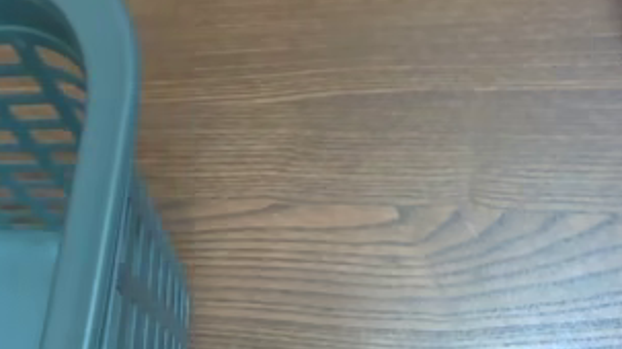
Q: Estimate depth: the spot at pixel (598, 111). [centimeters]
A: 48.8
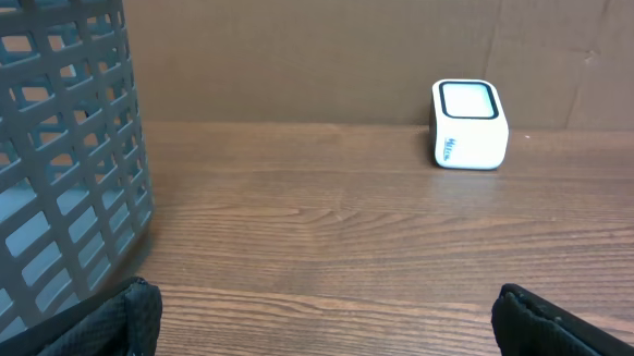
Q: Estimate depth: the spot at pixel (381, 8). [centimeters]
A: 53.4
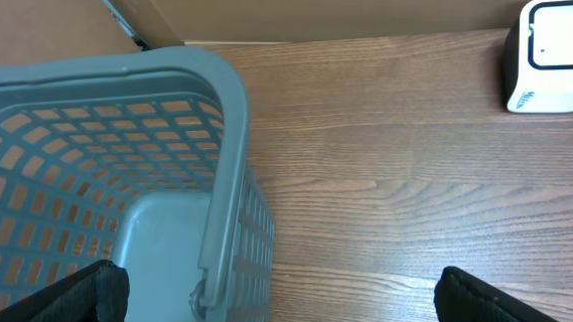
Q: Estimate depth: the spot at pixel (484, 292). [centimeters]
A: 7.7
